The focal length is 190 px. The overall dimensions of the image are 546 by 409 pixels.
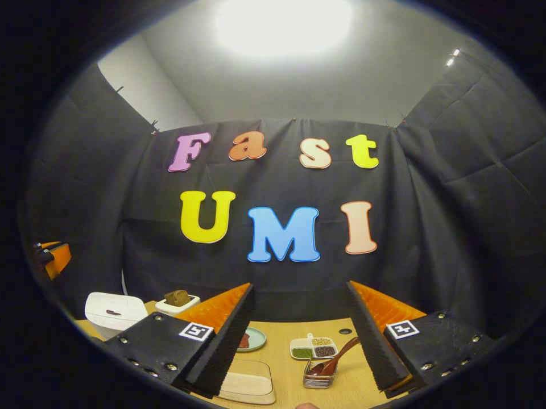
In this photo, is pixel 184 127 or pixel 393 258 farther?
pixel 184 127

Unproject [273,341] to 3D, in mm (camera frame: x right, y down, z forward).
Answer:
(-24, 610, 525)

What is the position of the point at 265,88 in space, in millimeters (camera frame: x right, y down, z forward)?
(-170, -1892, 2134)

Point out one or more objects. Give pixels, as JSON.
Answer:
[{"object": "grain tray", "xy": [314, 347]}, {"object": "spoon", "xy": [338, 355]}]

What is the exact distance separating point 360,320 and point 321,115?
3061 mm

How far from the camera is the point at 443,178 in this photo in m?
0.551

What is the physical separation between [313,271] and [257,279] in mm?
288

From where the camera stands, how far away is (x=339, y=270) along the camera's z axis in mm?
826

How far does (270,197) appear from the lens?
1008mm

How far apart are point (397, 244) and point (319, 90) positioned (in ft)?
7.857

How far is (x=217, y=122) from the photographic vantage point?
1.277m

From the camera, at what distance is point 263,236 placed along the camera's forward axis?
940 mm

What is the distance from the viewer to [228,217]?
3.251 feet

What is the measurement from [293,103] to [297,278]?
266.0cm

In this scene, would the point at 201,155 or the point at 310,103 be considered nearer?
the point at 201,155

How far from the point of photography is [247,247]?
0.928 meters

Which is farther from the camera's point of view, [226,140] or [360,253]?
[226,140]

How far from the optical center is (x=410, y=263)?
0.670m
